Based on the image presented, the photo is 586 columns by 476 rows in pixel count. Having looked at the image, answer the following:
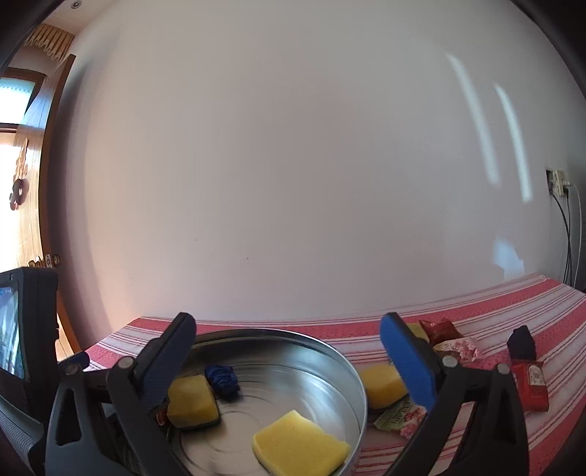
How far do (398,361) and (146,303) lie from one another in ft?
2.076

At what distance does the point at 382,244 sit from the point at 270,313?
10.65 inches

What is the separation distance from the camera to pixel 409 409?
0.503 ft

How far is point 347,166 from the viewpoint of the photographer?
391 millimetres

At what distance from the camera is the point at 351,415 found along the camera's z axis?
0.587 feet

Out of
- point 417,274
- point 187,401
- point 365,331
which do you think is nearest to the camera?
point 187,401

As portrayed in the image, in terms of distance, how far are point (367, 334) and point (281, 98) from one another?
477 millimetres

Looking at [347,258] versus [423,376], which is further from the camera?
[347,258]

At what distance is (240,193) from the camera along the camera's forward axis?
43.2cm

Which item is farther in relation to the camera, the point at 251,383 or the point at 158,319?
the point at 158,319

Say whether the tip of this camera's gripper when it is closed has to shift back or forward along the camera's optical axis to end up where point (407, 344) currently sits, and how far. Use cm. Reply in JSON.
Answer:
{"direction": "back", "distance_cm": 5.2}

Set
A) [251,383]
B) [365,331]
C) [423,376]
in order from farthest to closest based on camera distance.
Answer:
[365,331]
[251,383]
[423,376]

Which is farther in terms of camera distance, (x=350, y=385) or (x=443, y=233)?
(x=443, y=233)

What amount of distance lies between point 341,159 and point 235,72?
321mm

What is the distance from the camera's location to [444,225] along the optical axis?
1.241 feet

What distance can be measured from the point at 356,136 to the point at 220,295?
1.438ft

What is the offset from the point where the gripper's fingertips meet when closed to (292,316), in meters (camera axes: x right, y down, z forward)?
(0.008, 0.103, 0.332)

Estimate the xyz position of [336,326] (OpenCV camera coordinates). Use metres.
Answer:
(0.091, 0.143, 0.400)

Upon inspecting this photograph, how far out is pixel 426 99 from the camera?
0.334 metres

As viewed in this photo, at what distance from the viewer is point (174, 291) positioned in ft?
1.635

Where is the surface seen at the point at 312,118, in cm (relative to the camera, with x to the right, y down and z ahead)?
(4.9, -25.6, 38.3)

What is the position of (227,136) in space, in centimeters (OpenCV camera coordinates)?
(-12.6, -23.7, 41.4)

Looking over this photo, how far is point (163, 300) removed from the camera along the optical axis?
51.0cm

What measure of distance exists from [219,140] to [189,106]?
0.138 meters

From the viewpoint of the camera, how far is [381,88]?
0.347 metres

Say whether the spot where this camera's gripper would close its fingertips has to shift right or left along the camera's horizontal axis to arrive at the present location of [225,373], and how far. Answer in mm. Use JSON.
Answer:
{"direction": "left", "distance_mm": 81}

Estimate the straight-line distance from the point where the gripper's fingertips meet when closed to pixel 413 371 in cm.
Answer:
7.8
